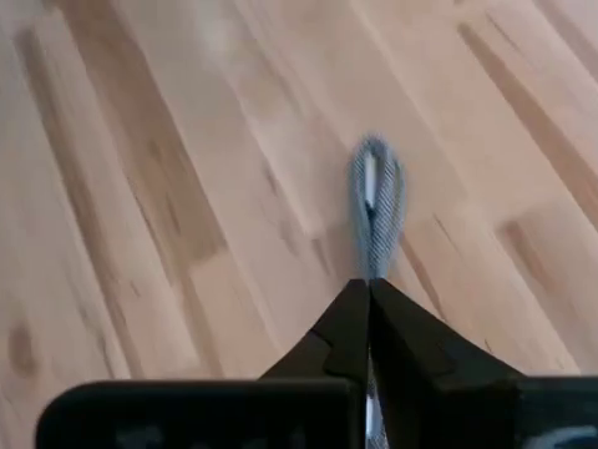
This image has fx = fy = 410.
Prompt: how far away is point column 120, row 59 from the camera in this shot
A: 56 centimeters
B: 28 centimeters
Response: B

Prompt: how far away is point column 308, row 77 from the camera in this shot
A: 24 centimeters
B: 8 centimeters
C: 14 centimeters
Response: A

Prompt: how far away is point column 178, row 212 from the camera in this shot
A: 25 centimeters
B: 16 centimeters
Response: A

